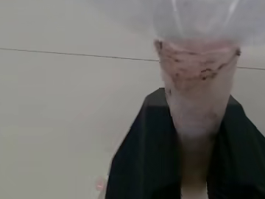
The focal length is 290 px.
Is distance camera to the point at x=260, y=153 smaller than 100 millimetres? Yes or no?
yes
Estimate how far the point at x=226, y=85 lies from the point at x=260, y=153 in the physical scene.
The distance is about 17 millimetres.
Estimate how far the point at x=119, y=158 lies from the point at x=202, y=123 in the physical scene.
Straight line: 20 millimetres.
From this vantage point, how far off is the point at x=219, y=112?
It's 65 millimetres away.
How far into the scene is the point at x=202, y=123, counting from the camera?
About 64 millimetres from the camera.
